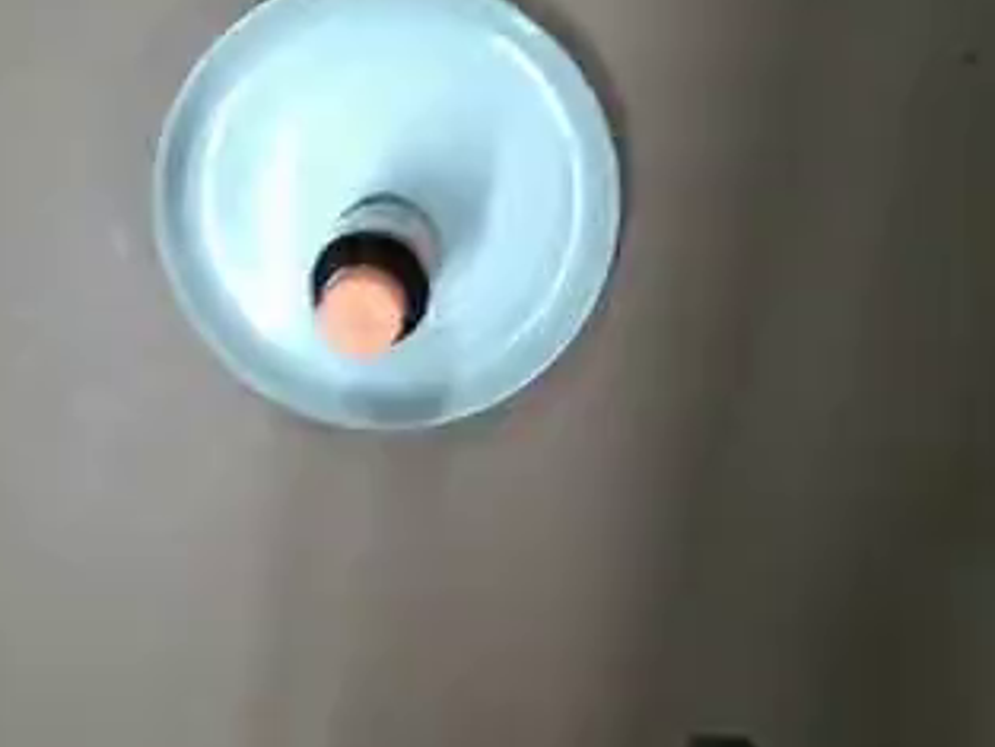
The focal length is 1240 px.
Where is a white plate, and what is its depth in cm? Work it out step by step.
Position in the image: (402, 84)
Opposite edges: (157, 198), (618, 198)
Apparent span = 618 - 157 = 461 px
Real span: about 18.5 cm
Depth = focal length * real span / apparent span = 1240 * 18.5 / 461 = 49.8 cm
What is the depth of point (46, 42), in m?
0.499
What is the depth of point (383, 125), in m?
0.496
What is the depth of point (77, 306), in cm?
53.3
